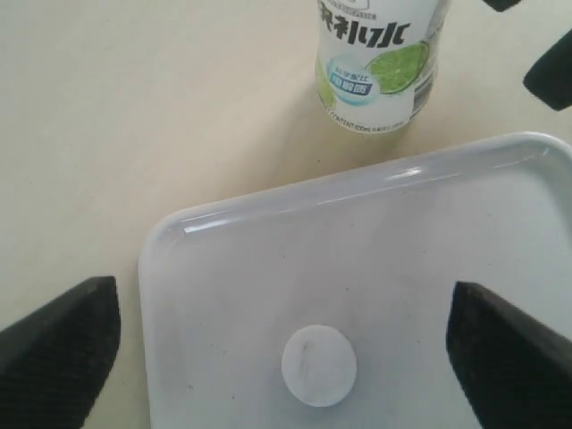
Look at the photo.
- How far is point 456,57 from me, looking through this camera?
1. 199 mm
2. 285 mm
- 2. 285 mm
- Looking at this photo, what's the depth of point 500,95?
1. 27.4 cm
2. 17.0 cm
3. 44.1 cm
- 1. 27.4 cm
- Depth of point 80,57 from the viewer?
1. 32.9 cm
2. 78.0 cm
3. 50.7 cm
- 1. 32.9 cm
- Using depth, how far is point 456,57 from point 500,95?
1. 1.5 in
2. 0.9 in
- 1. 1.5 in
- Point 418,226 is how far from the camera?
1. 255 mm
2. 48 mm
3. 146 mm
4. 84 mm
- 1. 255 mm
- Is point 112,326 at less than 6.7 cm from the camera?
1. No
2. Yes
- 1. No
